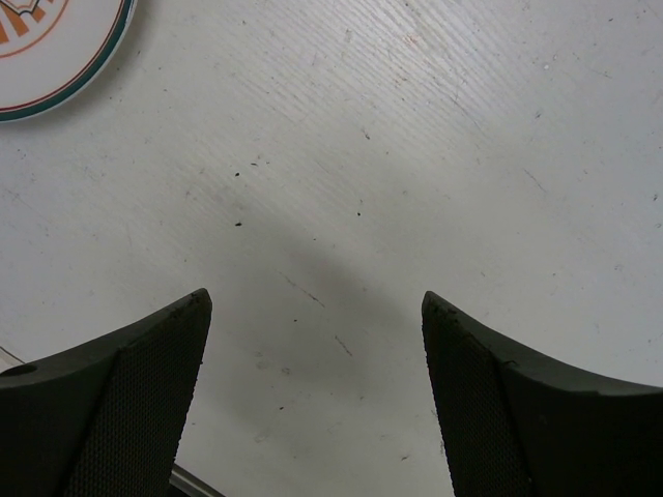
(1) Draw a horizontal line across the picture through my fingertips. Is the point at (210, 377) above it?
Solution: No.
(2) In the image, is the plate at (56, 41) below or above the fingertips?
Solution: In the image, the plate at (56, 41) is above the fingertips.
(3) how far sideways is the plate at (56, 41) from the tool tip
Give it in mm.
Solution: Maybe 133 mm left.
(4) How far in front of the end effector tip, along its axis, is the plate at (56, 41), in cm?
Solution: Approximately 12.8 cm.
